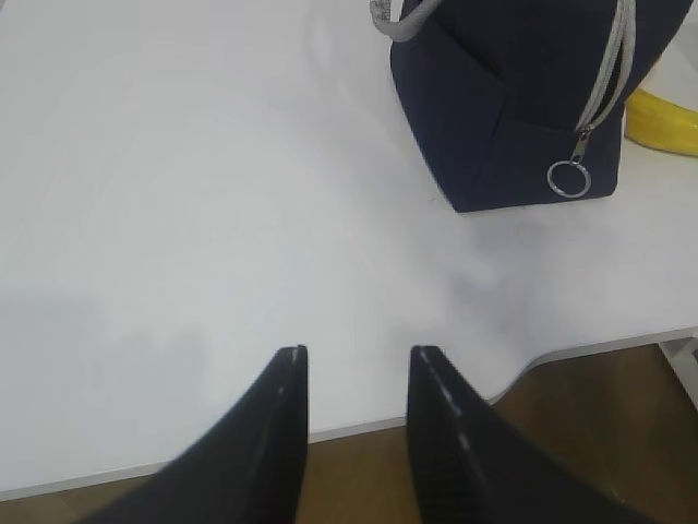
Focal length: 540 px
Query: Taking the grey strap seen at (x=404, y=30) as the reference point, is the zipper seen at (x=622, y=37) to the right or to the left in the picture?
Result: right
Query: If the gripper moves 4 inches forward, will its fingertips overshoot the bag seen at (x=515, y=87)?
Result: no
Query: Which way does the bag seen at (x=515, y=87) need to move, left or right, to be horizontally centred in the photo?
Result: left
